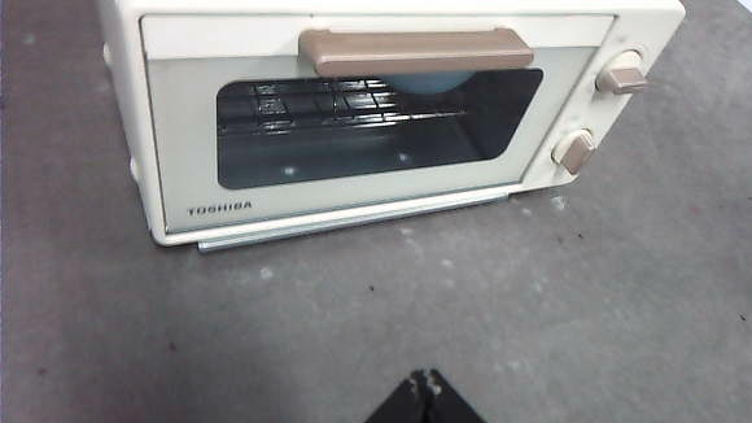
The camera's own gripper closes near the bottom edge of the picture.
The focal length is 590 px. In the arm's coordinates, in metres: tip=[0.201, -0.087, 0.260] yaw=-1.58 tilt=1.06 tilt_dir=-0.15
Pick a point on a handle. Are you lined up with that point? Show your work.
Handle: at (418, 52)
Spot straight below the gripper: below the picture
Gap right in the picture ≈ 0.010 m
Gap up in the picture ≈ 0.235 m
Picture right, in the arm's axes = (cos(yaw), sin(yaw)) = (cos(-1.58), sin(-1.58)) = (-0.009, -1.000)
Picture up, in the arm's axes = (-sin(yaw), cos(yaw)) = (1.000, -0.009)
Move = gap right × picture right + gap up × picture up = 0.010 × (-0.009, -1.000) + 0.235 × (1.000, -0.009) = (0.235, -0.012) m
Target = tip + move = (0.201, -0.087) + (0.235, -0.012) = (0.436, -0.099) m
Length of the move = √(0.235² + (-0.012)²) = 0.235 m
Lined up (within 0.02 m)? 0.235 ≥ 0.02, so no
